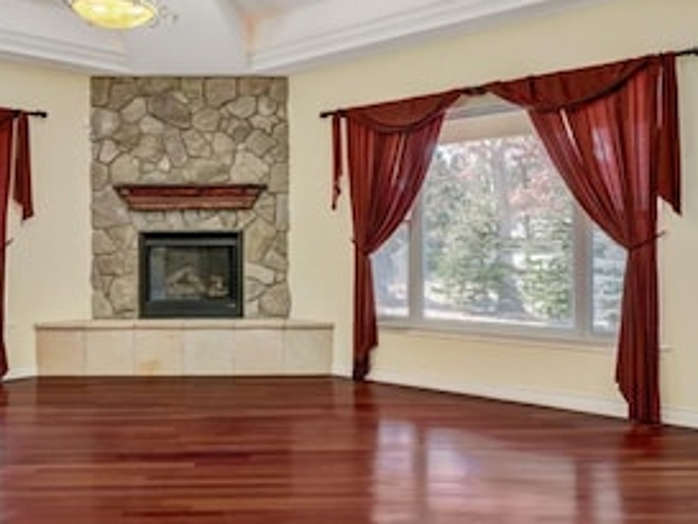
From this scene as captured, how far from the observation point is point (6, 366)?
6.25m

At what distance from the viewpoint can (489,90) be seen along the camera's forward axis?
5.58m

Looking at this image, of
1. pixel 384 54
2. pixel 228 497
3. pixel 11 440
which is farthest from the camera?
pixel 384 54

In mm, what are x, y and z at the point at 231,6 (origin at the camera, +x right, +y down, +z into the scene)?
(-928, -1992, 5921)

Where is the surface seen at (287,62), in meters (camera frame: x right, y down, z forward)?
(-0.53, -1.67, 6.40)

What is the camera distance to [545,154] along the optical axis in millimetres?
5613

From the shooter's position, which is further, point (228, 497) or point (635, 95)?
point (635, 95)

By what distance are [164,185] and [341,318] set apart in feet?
6.51

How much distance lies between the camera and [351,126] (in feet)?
21.0

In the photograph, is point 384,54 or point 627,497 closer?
point 627,497

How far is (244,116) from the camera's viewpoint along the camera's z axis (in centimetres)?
689

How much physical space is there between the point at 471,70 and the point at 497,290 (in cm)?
167

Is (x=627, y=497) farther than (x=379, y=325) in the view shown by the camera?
No

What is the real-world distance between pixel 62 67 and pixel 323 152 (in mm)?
2347

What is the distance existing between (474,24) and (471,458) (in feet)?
10.0

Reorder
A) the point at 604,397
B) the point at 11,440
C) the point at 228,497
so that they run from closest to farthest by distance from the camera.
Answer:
1. the point at 228,497
2. the point at 11,440
3. the point at 604,397

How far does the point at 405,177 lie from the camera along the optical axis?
612cm

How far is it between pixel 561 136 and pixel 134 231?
3809 mm

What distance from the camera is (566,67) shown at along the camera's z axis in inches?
208

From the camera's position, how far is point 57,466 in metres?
3.84

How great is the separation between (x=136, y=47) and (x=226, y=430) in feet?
11.0

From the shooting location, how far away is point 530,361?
5.54 metres

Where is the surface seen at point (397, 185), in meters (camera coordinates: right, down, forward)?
(0.38, -0.62, 6.17)
